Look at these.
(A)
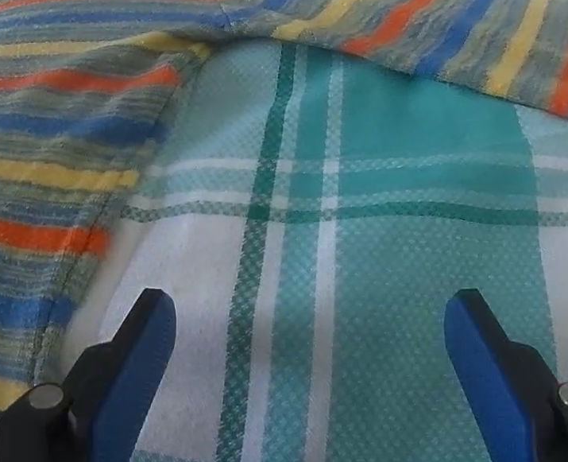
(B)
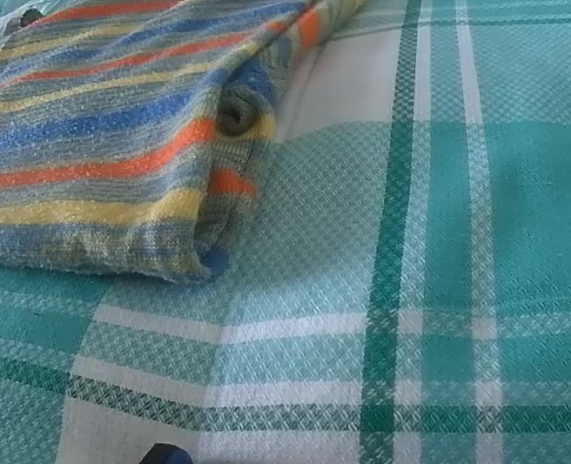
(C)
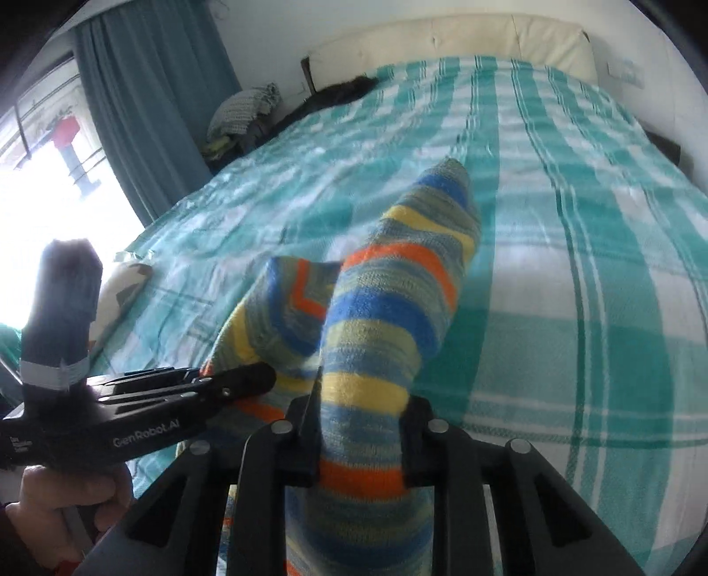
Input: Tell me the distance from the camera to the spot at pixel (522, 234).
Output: I'd estimate 21.4 centimeters.
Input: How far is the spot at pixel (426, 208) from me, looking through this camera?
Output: 10.9 centimeters or so.
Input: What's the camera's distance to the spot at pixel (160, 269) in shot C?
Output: The spot at pixel (160, 269) in shot C sits about 42.9 centimeters away.
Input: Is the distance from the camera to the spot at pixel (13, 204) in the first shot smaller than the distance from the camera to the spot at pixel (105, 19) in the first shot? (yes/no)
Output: yes
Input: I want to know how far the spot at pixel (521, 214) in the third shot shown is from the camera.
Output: I'd say 22.8 centimeters.
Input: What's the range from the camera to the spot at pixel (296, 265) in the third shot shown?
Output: 19.8 centimeters.
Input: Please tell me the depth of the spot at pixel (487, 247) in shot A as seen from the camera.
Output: Estimated at 15.4 centimeters.
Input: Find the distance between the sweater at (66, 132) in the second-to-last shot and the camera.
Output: 18.8 centimeters from the camera.
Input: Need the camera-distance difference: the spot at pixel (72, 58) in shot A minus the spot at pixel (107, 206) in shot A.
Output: Estimated 3.8 centimeters.
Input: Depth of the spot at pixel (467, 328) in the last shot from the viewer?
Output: Its depth is about 17.5 centimeters.
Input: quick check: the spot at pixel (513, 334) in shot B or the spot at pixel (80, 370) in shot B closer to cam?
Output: The spot at pixel (513, 334) in shot B is nearer the lens.
